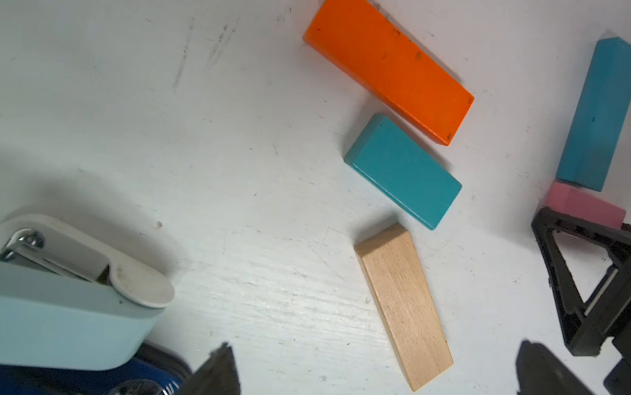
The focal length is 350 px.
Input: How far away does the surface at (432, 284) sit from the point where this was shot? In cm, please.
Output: 21.1
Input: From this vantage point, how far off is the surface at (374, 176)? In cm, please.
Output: 17.2
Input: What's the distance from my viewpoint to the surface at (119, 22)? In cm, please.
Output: 15.3
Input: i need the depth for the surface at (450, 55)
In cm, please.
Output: 17.8
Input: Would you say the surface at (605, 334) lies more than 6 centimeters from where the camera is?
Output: yep
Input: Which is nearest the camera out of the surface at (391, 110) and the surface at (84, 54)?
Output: surface at (84, 54)
